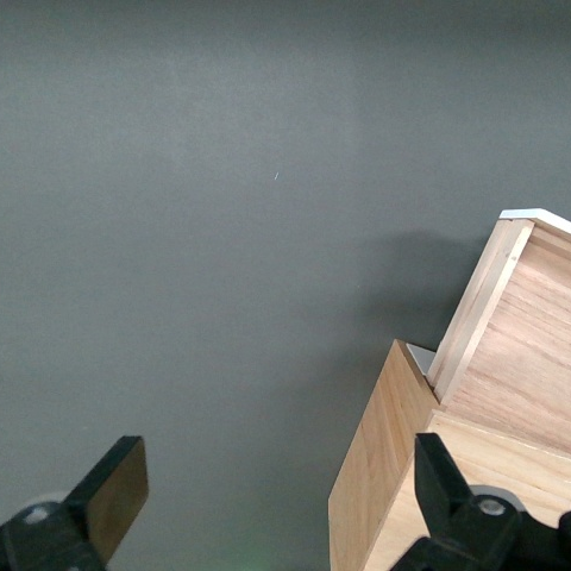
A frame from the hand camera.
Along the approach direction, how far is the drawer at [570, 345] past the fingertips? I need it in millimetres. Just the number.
319

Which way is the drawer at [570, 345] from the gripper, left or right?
right

